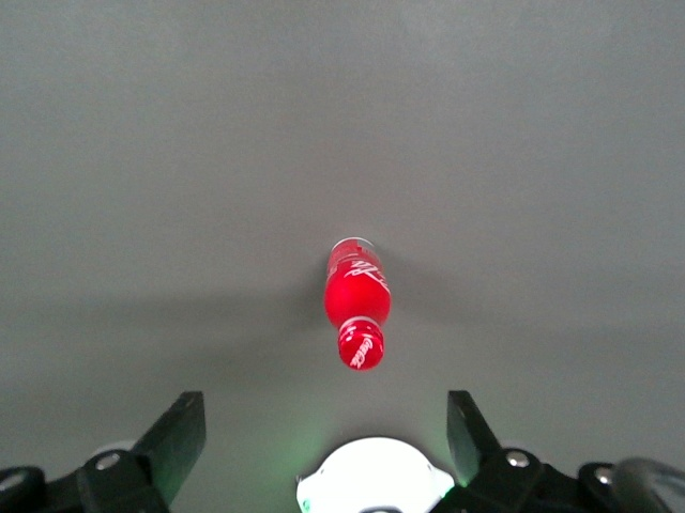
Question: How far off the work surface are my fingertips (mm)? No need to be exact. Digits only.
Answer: 267

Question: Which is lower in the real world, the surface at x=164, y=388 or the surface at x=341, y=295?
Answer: surface at x=164, y=388

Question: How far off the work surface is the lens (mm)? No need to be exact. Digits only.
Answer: 401

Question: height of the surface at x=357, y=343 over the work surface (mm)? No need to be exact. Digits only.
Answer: 185

